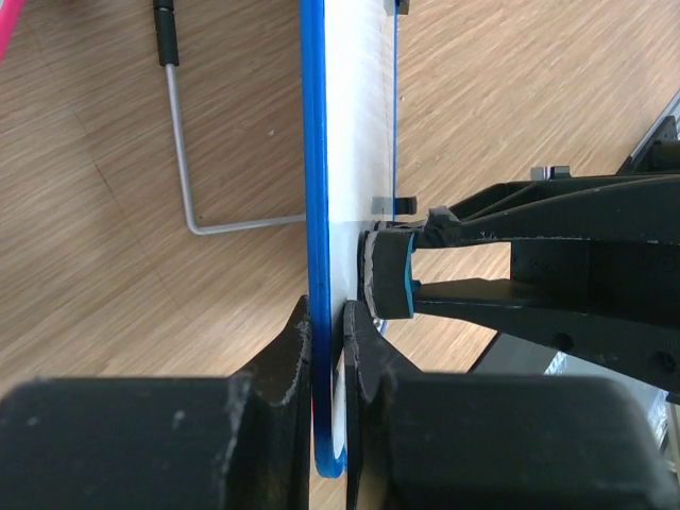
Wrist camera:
Could you estimate how far the surface at (341, 444) is from the camera?
Answer:
13.7 cm.
Is the separation between the surface at (650, 201) and the camera under 20 cm? (yes/no)
Answer:
Yes.
The surface at (408, 310) is less than 7 cm from camera, true? (yes/no)
Answer:
No.
Find out if the surface at (215, 371) is farther than 21 cm from the camera
(yes/no)
Answer:
Yes.
Distance from the surface at (243, 305) to the surface at (408, 310)?
Answer:
13.9 cm.
The surface at (478, 96) or the surface at (243, 305): which one is nearer the camera?
Answer:
The surface at (243, 305).
How long would a straight line from the surface at (215, 371) to the surface at (650, 201) be?
Answer:
24.2 cm.
So how far away from us is the surface at (531, 285) in this picture?
Answer:
19.8 cm.
